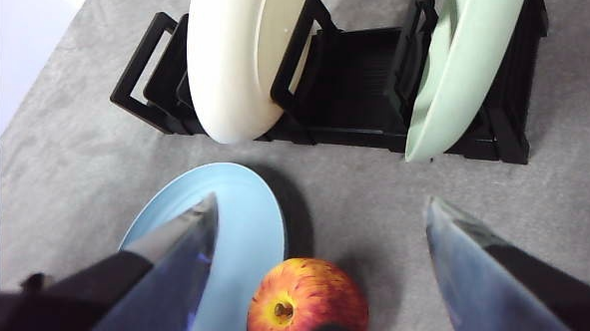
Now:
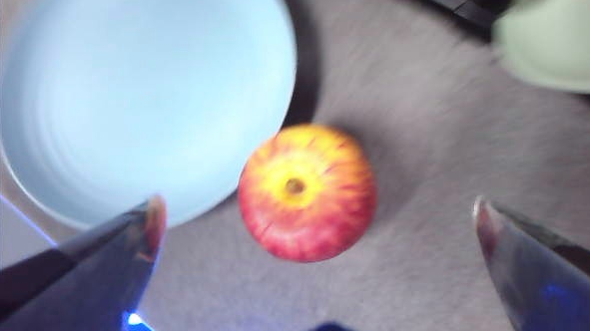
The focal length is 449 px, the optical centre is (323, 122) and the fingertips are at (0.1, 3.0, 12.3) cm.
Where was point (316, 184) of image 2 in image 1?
[292, 301]
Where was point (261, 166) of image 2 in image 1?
[256, 304]
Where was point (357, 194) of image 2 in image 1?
[323, 298]
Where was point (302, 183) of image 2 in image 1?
[284, 304]
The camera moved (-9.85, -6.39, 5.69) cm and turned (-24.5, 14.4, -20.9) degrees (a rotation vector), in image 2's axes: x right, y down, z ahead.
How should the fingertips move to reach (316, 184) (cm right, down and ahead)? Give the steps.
Same point in image 1: (292, 301)
Lens distortion: small
Corrected for the turn = (292, 301) rotated by (24.5, -14.4, 20.9) degrees = (153, 65)
Disparity in x = 153 - 316 = -163 px
Pixels from centre = 153 - 323 = -170 px
Depth = (focal length · move right - pixels from centre · move ahead) / disparity = (449 · (-9.85) - (-170) · 5.69) / (-163) = (-4422.65 - (-967.3)) / (-163) = -3455.35 / (-163) = 21.2 cm
Right of the camera = (x - centre x) · depth / focal length = (316 - 323) · 21.2 / 449 = -0.3 cm
Down from the camera = (y - centre y) · depth / focal length = (184 - 122) · 21.2 / 449 = 2.9 cm
From the fingertips = (right, down, depth) - fingertips = (-0.3, 2.9, 21.2) - (0.1, 3.0, 12.3) = (-0.4, -0.1, 8.9) cm
Between the fingers? no
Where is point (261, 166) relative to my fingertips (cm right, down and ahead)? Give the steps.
Same point in image 1: (256, 304)
Lens distortion: small
Corrected for the turn = (256, 304) rotated by (24.5, -14.4, 20.9) degrees = (114, 55)
Disparity in x = 114 - 261 = -147 px
Pixels from centre = 114 - 323 = -209 px
Depth = (focal length · move right - pixels from centre · move ahead) / disparity = (449 · (-9.85) - (-209) · 5.69) / (-147) = (-4422.65 - (-1189.21)) / (-147) = -3233.44 / (-147) = 22.0 cm
Right of the camera = (x - centre x) · depth / focal length = (261 - 323) · 22.0 / 449 = -3.0 cm
Down from the camera = (y - centre y) · depth / focal length = (166 - 122) · 22.0 / 449 = 2.2 cm
From the fingertips = (right, down, depth) - fingertips = (-3.0, 2.2, 22.0) - (0.1, 3.0, 12.3) = (-3.1, -0.8, 9.7) cm
Between the fingers? no
